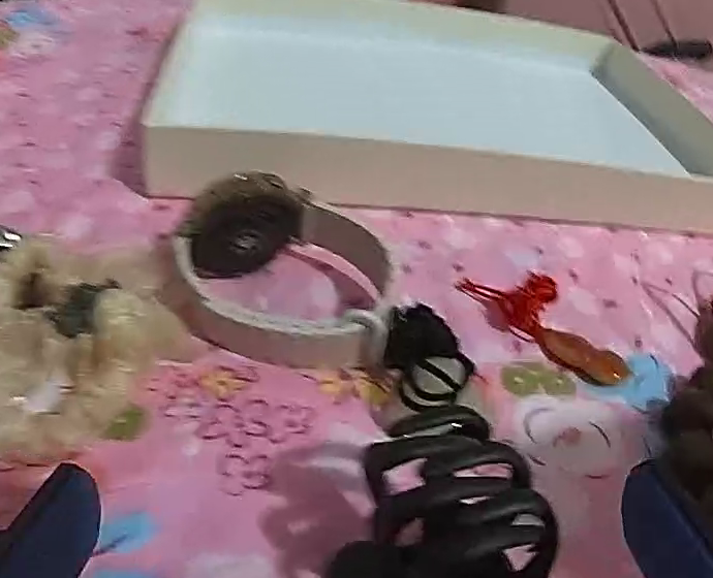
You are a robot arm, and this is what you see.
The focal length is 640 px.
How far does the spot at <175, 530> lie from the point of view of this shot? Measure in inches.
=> 5.7 in
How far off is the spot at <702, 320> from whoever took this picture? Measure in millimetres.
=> 244 mm
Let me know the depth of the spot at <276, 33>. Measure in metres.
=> 0.432 m
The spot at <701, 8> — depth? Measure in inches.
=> 42.2 in
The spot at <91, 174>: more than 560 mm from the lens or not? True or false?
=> False
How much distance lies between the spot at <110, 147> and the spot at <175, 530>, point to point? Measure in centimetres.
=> 20.3 cm
